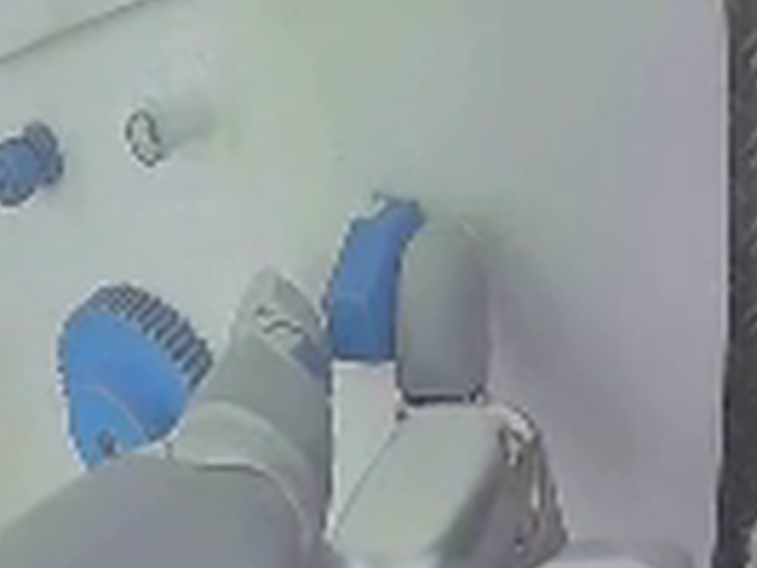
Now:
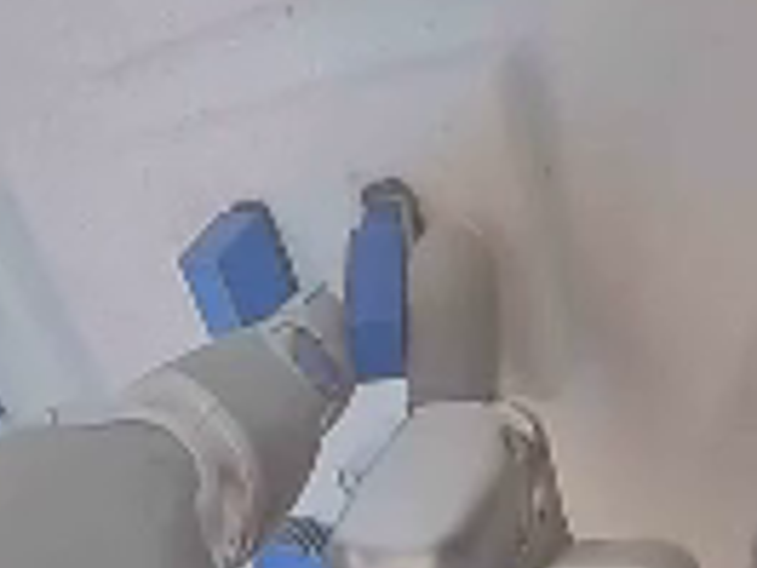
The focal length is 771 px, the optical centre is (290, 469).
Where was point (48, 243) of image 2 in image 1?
out of view
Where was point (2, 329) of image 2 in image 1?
out of view
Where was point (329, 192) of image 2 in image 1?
out of view
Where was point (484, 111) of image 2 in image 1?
out of view
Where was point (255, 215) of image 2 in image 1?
out of view
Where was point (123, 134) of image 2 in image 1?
out of view
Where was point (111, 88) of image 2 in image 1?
out of view
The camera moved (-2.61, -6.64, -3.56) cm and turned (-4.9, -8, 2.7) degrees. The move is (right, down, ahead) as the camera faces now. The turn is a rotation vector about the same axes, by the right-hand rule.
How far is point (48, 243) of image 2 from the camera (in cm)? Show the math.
Match in image 1: out of view, so can't triangulate
Estimated depth ≈ 22.7 cm
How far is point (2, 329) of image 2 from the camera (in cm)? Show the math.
Match in image 1: out of view, so can't triangulate
Estimated depth ≈ 26.3 cm
